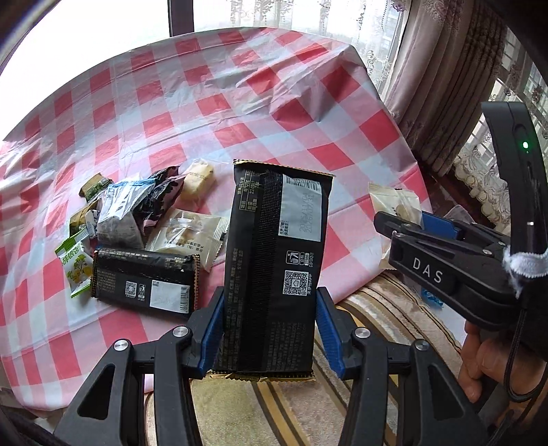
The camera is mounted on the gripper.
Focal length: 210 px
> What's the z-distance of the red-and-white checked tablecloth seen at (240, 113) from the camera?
13 inches
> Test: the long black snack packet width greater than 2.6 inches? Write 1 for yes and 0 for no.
0
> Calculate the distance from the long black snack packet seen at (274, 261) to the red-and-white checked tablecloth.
13 inches
